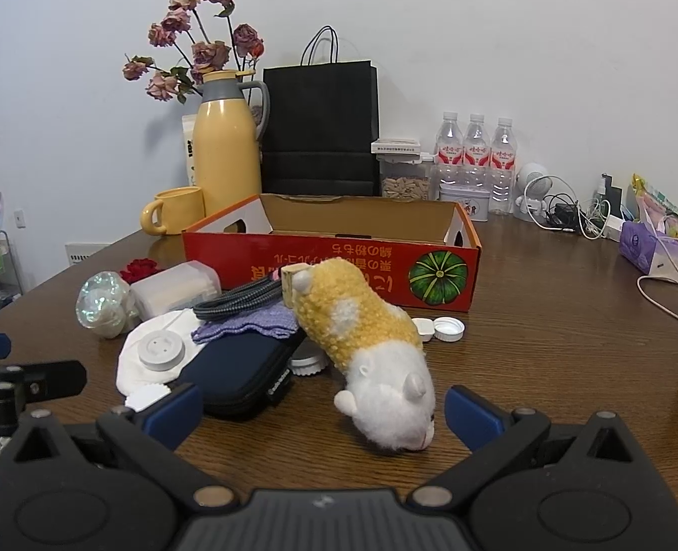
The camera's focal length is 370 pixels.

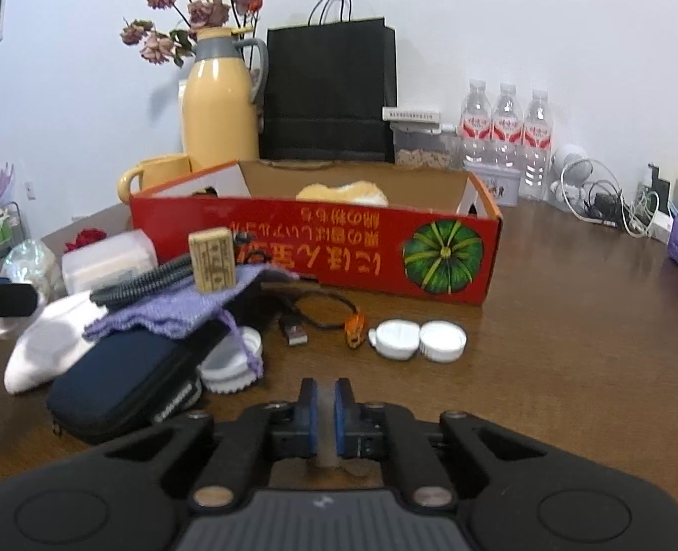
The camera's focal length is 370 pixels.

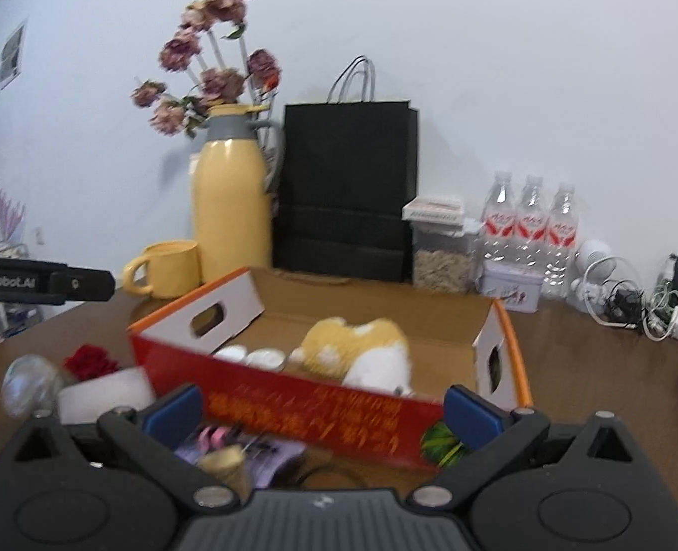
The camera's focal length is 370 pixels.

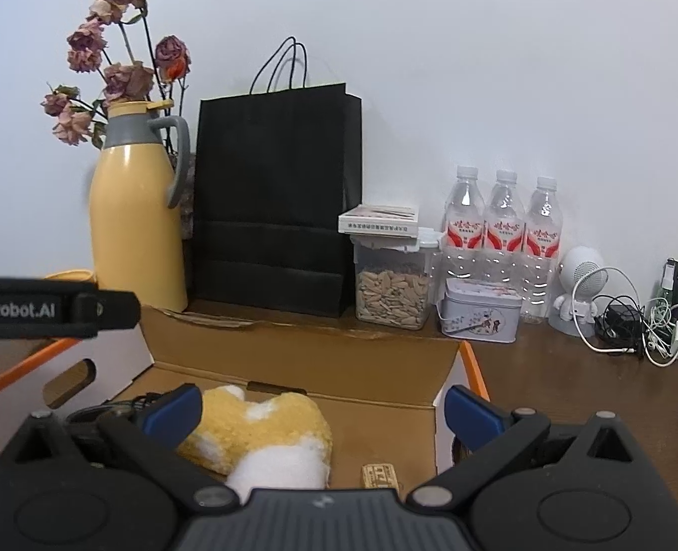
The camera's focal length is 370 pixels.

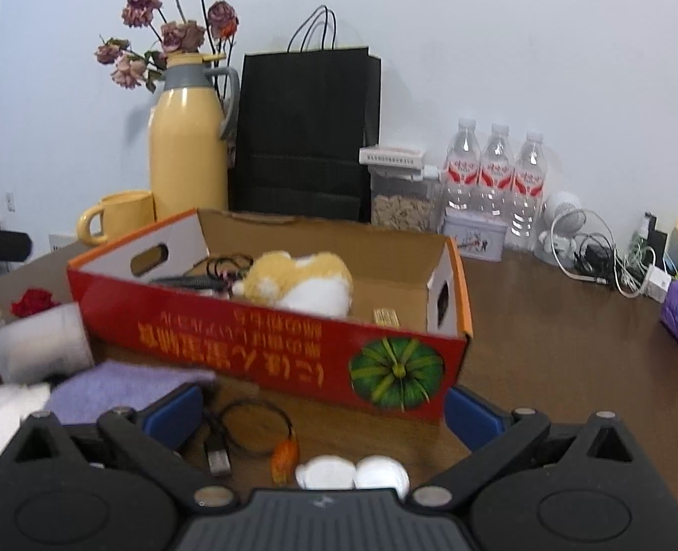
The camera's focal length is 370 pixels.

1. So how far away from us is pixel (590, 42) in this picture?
48 centimeters
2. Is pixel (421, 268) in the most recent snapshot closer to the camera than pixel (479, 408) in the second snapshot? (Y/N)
N
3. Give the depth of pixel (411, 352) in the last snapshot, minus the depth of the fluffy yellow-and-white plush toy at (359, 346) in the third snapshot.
-12 centimeters
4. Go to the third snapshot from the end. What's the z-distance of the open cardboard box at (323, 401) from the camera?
24 centimeters
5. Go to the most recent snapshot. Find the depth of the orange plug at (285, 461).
18 centimeters
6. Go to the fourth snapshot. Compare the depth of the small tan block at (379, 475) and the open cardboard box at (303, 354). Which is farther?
The open cardboard box
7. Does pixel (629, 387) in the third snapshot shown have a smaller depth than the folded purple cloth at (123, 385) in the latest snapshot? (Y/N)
N
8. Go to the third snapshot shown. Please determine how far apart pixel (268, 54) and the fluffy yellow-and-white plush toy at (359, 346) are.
53 centimeters
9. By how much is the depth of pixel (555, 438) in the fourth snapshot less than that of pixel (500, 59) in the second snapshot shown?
53 centimeters
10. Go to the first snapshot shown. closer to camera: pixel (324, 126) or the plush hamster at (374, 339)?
The plush hamster at (374, 339)
